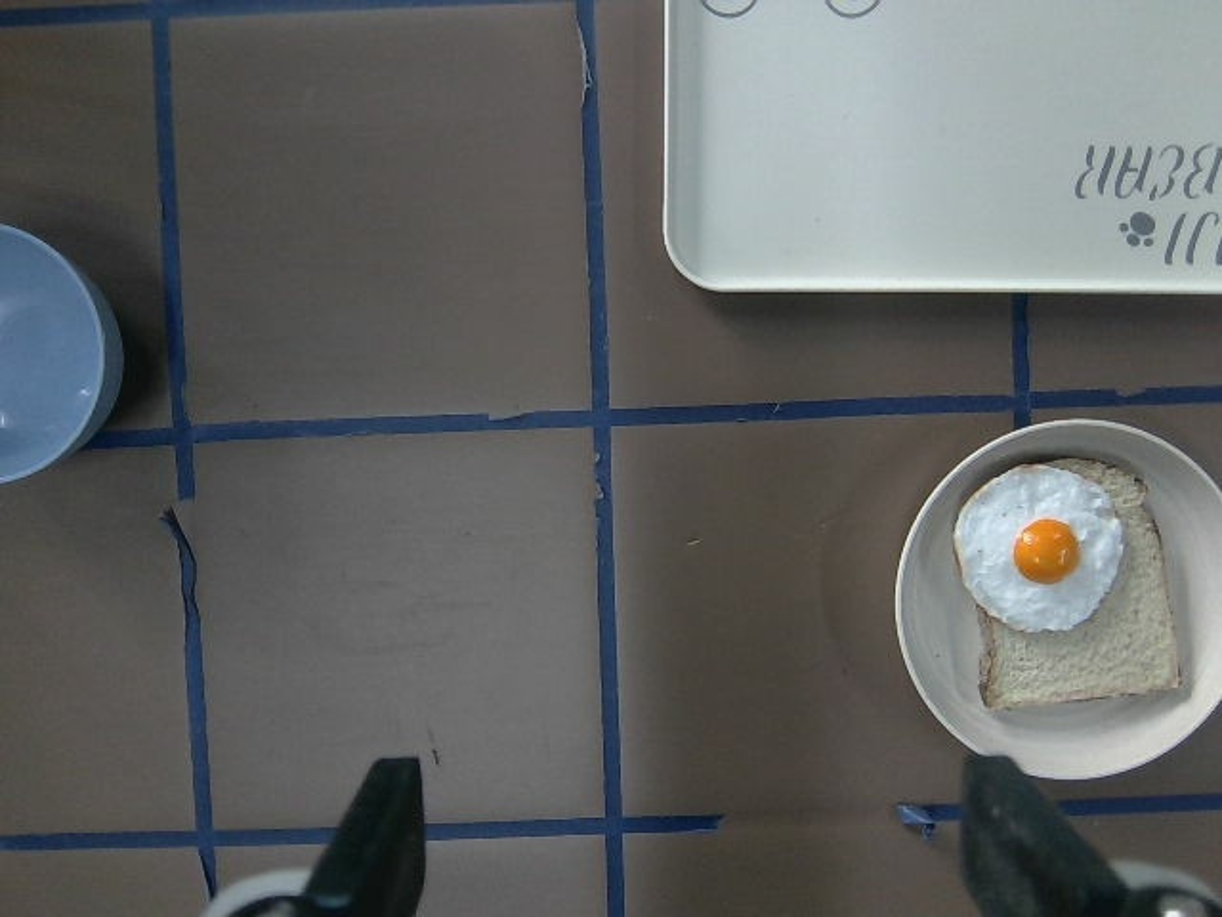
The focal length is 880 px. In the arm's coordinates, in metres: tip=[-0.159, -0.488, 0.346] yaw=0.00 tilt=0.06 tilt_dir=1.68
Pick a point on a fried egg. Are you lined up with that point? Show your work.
Fried egg: at (1037, 533)
Spot straight below the gripper: (643, 535)
Offset right in the picture ~ 0.213 m
Offset up in the picture ~ 0.003 m
Picture right, in the arm's axes = (cos(yaw), sin(yaw)) = (cos(0.00), sin(0.00)) = (1.000, 0.000)
Picture up, in the arm's axes = (-sin(yaw), cos(yaw)) = (0.000, 1.000)
Move = offset right * picture right + offset up * picture up = 0.213 * (1.000, 0.000) + 0.003 * (0.000, 1.000) = (0.213, 0.003) m
Target = tip + move = (-0.159, -0.488) + (0.213, 0.003) = (0.054, -0.485) m
Distance to move = sqrt(0.213**2 + 0.003**2) = 0.213 m
Lined up (within 0.02 m)? 0.213 >= 0.02, so no
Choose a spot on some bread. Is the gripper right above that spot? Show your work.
Bread: at (1121, 650)
Spot straight below the gripper: (643, 535)
Offset right in the picture ~ 0.267 m
Offset up in the picture ~ -0.066 m
Picture right, in the arm's axes = (cos(yaw), sin(yaw)) = (cos(0.00), sin(0.00)) = (1.000, 0.000)
Picture up, in the arm's axes = (-sin(yaw), cos(yaw)) = (0.000, 1.000)
Move = offset right * picture right + offset up * picture up = 0.267 * (1.000, 0.000) + (-0.066) * (0.000, 1.000) = (0.267, -0.066) m
Target = tip + move = (-0.159, -0.488) + (0.267, -0.066) = (0.108, -0.554) m
Distance to move = sqrt(0.267**2 + (-0.066)**2) = 0.275 m
Lined up (within 0.02 m)? 0.275 >= 0.02, so no
